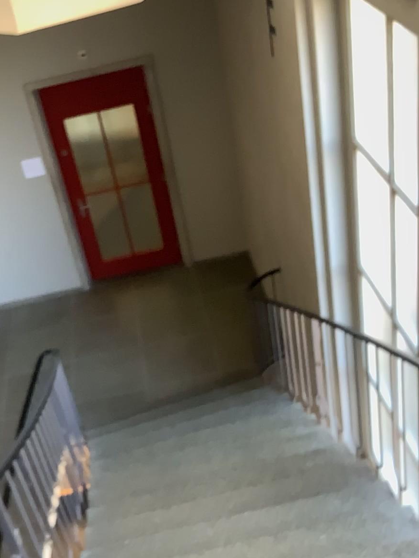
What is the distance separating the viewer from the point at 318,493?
4063mm

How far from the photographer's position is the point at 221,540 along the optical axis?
3.72 metres

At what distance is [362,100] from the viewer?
4460 mm

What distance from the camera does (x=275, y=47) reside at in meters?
4.99

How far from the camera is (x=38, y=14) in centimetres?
446

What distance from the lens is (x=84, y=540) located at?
3.97m

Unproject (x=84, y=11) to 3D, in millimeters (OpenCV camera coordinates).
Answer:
(-719, -1544, 4529)

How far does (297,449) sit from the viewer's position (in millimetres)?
4807

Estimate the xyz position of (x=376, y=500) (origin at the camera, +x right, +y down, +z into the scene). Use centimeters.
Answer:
(82, 108, 384)

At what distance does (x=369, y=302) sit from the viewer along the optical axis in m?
4.68

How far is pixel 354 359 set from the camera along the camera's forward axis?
179 inches

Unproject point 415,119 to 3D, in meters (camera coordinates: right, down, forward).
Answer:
(0.81, -0.63, 3.18)
